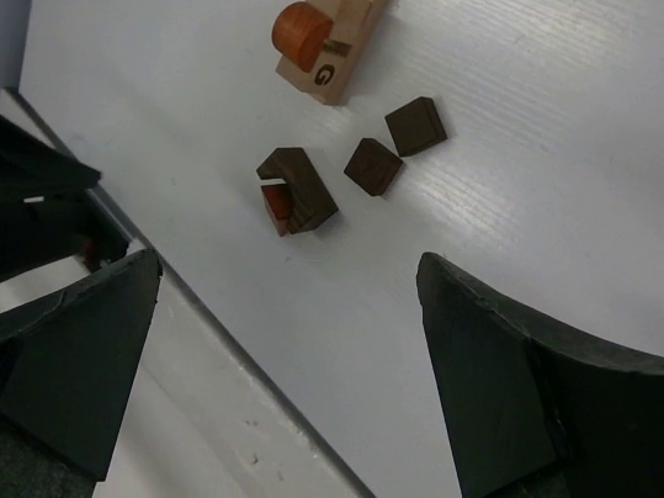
Sliding a ruler held flat across the picture from its bottom edge upward, which of the rounded reddish-brown wooden block at [301, 30] or the dark brown wooden cube at [415, 125] does the ruler reach first? Answer: the dark brown wooden cube
Which direction, left or right, would the rounded reddish-brown wooden block at [301, 30] need to go to end up on the other side of the dark brown wooden cube at [415, 125] as seen by the camera? Answer: right
If a zoomed-in crop is centered on the rounded reddish-brown wooden block at [301, 30] and I want it on the dark brown wooden cube at [415, 125] instead, which way do I slide the crop, left or right? Answer: right
